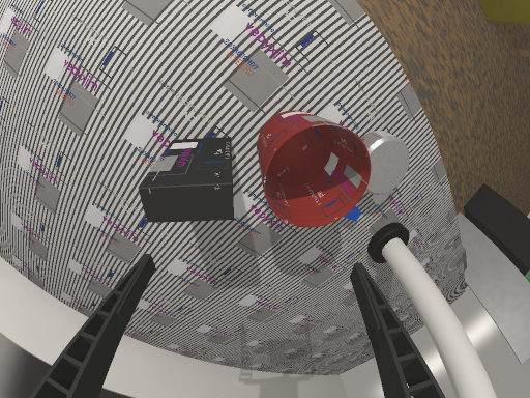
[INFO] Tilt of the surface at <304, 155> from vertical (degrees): 90
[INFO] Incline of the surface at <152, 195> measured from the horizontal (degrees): 0
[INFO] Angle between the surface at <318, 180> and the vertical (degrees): 4
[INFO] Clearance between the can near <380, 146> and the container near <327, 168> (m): 0.04
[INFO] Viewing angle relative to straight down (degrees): 32
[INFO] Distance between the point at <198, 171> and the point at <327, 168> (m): 0.16
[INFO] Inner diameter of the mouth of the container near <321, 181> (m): 0.10
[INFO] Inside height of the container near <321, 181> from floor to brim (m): 0.09
